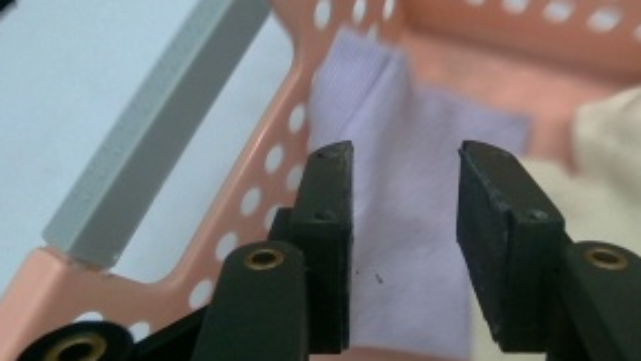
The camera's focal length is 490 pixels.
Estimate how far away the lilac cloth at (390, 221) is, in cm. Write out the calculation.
Actual size ≈ 9.5 cm
Edges: (358, 343), (426, 87)
Size in pixels = √((426 − 358)² + (343 − 87)²) = 265 px
Depth = focal length × actual size / size in pixels = 490 × 9.5 / 265 = 17.6 cm
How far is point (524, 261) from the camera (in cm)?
7.5
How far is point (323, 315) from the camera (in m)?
0.08
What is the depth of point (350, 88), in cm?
16.1
